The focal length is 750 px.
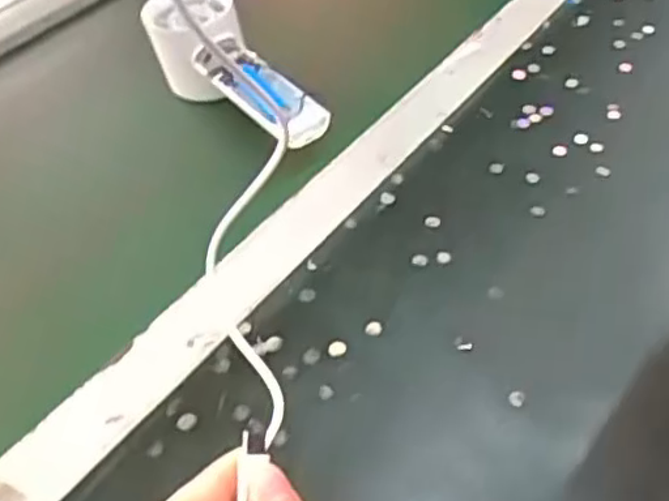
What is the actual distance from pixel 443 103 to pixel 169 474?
0.280 m

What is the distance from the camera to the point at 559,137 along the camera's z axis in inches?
17.72

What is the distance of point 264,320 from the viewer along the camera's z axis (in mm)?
383

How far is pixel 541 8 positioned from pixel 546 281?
271 mm

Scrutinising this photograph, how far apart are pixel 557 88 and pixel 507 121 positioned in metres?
0.050

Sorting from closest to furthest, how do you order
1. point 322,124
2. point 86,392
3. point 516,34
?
1. point 86,392
2. point 322,124
3. point 516,34

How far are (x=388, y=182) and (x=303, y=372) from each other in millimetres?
134

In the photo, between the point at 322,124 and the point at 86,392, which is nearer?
the point at 86,392

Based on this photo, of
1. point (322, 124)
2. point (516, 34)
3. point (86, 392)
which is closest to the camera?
point (86, 392)

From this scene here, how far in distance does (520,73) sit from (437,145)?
9.0 centimetres

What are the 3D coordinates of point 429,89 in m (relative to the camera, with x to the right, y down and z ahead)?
(0.065, -0.106, 0.496)

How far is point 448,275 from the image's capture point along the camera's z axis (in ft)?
1.284

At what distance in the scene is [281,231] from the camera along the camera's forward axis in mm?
431

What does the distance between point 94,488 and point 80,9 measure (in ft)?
1.425

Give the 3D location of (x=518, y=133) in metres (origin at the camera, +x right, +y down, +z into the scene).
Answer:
(0.116, -0.073, 0.457)

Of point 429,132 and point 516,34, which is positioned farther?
point 516,34

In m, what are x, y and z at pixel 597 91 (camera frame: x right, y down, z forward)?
(0.174, -0.104, 0.475)

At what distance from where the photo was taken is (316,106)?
18.26 inches

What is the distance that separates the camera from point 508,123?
46.3 centimetres

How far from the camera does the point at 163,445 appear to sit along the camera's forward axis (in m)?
0.347

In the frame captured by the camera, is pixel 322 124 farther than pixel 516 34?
No

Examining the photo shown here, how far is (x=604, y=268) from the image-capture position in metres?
0.381

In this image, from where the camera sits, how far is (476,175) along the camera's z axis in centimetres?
43.8
